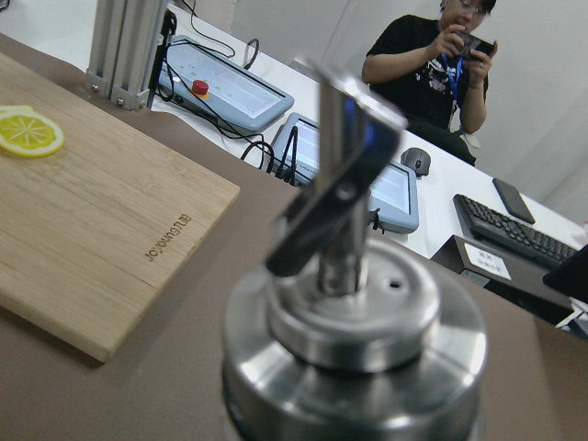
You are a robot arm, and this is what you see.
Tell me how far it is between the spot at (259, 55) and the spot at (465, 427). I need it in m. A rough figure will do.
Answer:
Roughly 1.11 meters.
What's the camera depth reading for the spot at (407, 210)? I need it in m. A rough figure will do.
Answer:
Roughly 0.78 meters.
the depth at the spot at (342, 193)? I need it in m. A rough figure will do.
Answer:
Roughly 0.14 meters.
